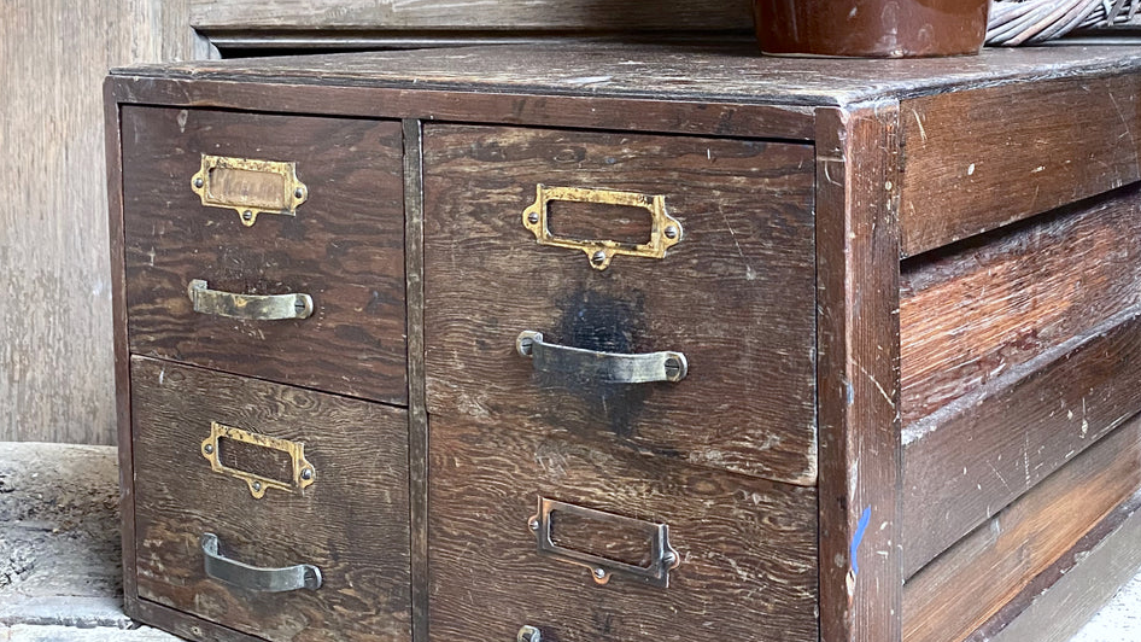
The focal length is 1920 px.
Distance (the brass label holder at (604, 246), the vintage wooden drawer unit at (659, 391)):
3.3 inches
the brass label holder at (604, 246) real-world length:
3.4 inches
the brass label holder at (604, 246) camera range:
40.8 inches
